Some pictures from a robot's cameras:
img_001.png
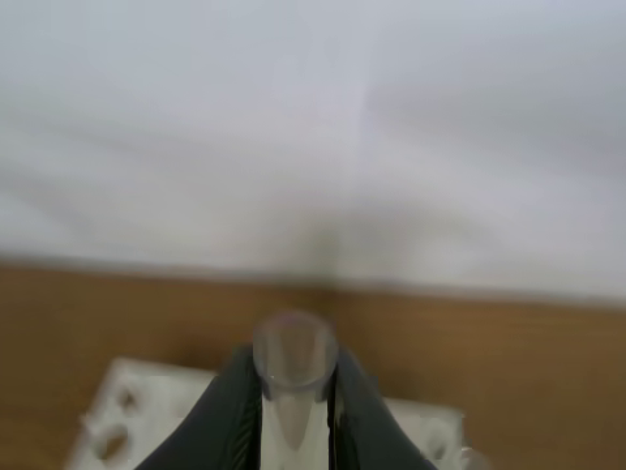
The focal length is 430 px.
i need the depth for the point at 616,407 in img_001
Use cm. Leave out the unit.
30.2
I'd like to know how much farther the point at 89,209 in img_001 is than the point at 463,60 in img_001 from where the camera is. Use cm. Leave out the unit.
10.5
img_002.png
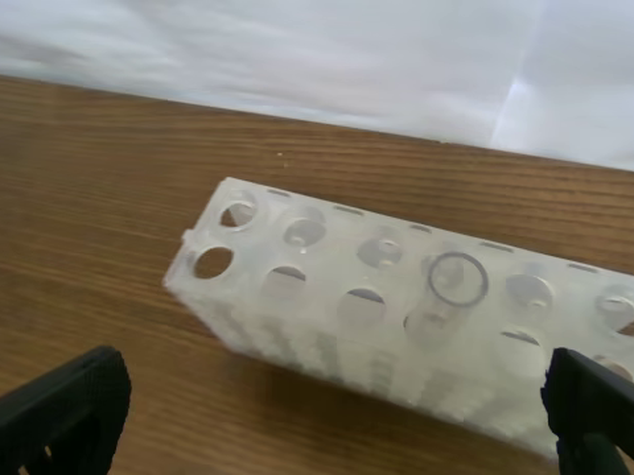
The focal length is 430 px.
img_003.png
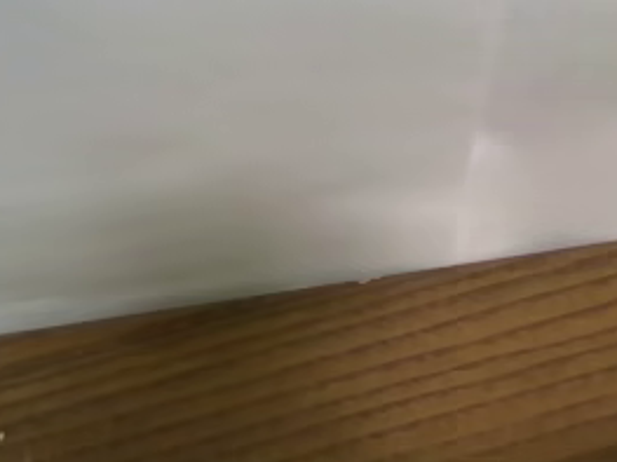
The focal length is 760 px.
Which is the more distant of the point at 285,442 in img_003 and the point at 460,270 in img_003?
point at 460,270 in img_003
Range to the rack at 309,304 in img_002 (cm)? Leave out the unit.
16.4
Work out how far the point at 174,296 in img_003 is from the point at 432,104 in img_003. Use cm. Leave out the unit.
10.8
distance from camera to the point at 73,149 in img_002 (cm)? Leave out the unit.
34.8
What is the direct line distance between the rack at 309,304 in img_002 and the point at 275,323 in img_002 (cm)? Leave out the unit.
1.5
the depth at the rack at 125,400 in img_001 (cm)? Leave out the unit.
20.5
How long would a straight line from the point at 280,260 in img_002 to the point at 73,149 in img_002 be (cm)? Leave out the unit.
26.3
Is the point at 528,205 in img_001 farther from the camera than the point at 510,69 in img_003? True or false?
True.
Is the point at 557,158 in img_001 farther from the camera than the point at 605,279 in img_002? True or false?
True.
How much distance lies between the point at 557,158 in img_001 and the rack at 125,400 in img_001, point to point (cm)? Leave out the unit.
28.7
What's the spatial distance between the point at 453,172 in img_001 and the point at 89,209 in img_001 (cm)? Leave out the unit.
27.9
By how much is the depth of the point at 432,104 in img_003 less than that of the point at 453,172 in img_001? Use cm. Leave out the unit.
6.9
